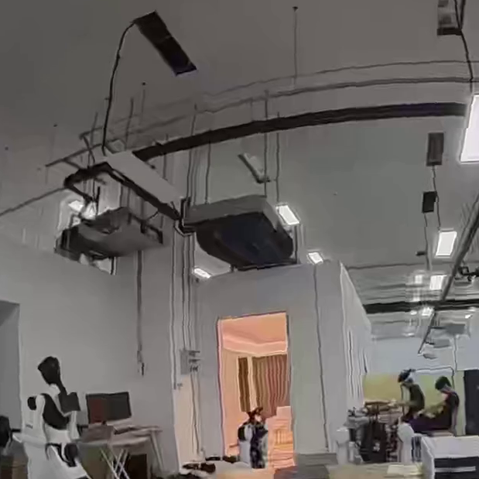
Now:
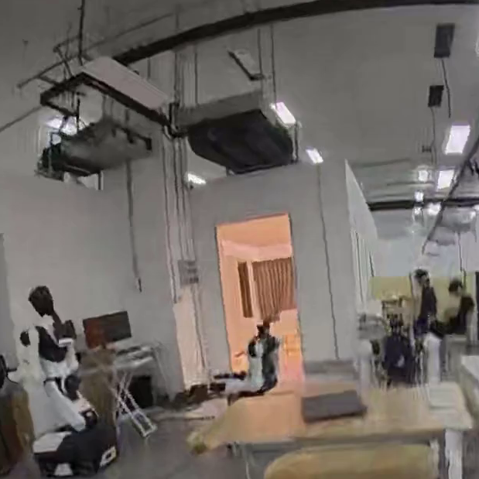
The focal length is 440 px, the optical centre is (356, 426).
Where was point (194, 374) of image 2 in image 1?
[188, 457]
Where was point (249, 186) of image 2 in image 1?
[251, 284]
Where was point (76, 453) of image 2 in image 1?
out of view
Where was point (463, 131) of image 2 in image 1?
[451, 234]
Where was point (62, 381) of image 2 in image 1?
[62, 448]
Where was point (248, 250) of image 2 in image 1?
[247, 345]
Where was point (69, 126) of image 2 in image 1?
[88, 210]
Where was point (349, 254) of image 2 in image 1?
[341, 351]
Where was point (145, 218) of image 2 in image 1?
[152, 306]
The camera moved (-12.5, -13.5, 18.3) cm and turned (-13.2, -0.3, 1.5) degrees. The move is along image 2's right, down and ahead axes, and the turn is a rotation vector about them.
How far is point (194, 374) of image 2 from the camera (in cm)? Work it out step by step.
In image 1: (188, 457)
Lens distortion: too large to triangulate
Depth by eye ≈ 595.4 cm
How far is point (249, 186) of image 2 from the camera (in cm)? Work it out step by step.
In image 1: (251, 284)
Lens distortion: too large to triangulate
Depth by eye ≈ 557.2 cm
